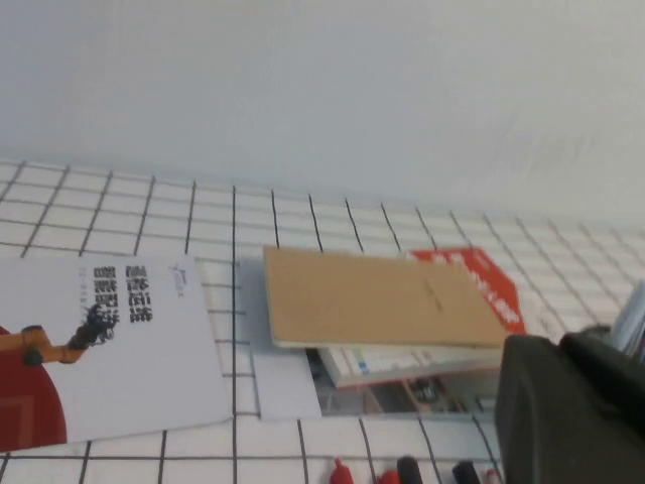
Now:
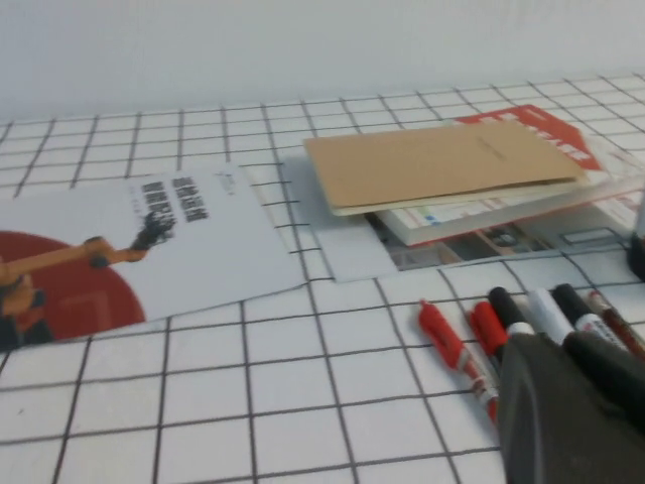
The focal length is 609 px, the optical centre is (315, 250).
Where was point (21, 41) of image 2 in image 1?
[3, 89]
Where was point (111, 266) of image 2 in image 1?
[44, 366]
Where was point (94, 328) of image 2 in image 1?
[14, 443]
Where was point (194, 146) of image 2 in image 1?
[156, 225]
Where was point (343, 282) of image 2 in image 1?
[267, 421]
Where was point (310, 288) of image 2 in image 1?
[235, 424]
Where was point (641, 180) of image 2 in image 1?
hidden
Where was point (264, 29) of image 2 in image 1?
[246, 121]
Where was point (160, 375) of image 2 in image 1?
out of view
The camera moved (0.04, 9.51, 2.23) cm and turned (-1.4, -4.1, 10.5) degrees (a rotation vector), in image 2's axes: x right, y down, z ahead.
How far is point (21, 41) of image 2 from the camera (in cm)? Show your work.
Match in image 1: (3, 89)
Lens distortion: small
Without the rotation = (3, 89) rotated by (1.4, 4.1, -10.5) degrees = (30, 133)
Shift in y = 133 - 41 = 92 px
Pixels from centre = 133 - 250 = -117 px
Depth = (focal length * move down - pixels from centre * move ahead) / shift = (609 * 9.51 - (-117) * 2.23) / 92 = (5791.59 - (-260.91)) / 92 = 6052.5 / 92 = 65.8 cm
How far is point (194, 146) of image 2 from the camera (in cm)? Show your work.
Match in image 1: (156, 225)
Lens distortion: small
Without the rotation = (156, 225) rotated by (1.4, 4.1, -10.5) degrees = (198, 236)
Shift in y = 236 - 146 = 90 px
Pixels from centre = 236 - 250 = -14 px
Depth = (focal length * move down - pixels from centre * move ahead) / shift = (609 * 9.51 - (-14) * 2.23) / 90 = (5791.59 - (-31.22)) / 90 = 5822.81 / 90 = 64.7 cm
